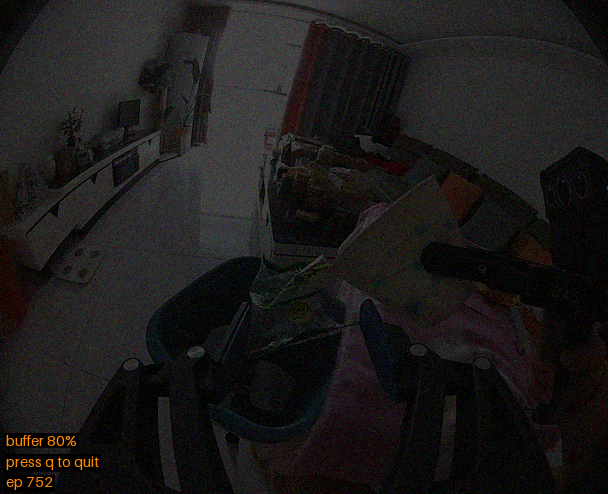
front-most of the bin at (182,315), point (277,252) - The bin at (182,315)
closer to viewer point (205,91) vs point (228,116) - Point (205,91)
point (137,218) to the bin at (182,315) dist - 149 centimetres
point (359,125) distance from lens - 322 centimetres
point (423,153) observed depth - 223 centimetres
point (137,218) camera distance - 128 centimetres
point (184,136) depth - 240 centimetres
